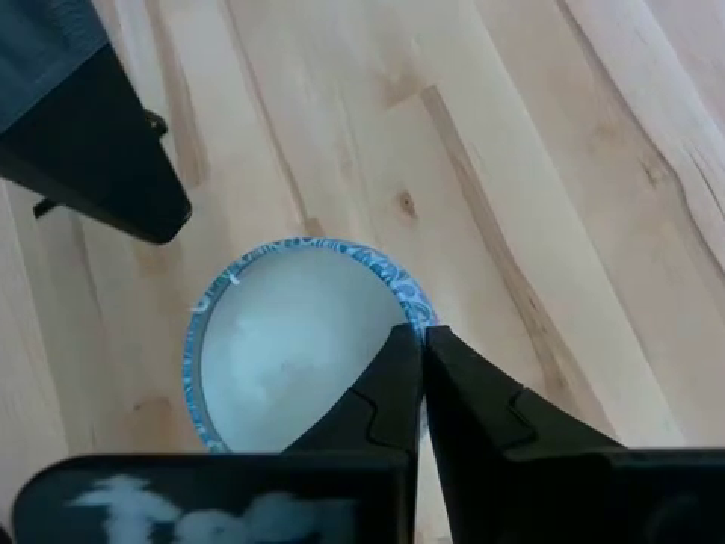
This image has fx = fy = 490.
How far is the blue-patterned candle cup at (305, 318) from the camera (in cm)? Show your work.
True span: about 6.1 cm
Edge pixels: (189, 411), (384, 255)
Span in pixels = sqrt((384 - 189)^2 + (411 - 255)^2) = 250 px
Distance from the camera = focal length * true span / span in pixels = 490 * 6.1 / 250 = 12.0 cm
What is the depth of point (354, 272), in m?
0.12
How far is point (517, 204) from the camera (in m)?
0.30
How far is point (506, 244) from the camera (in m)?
0.30
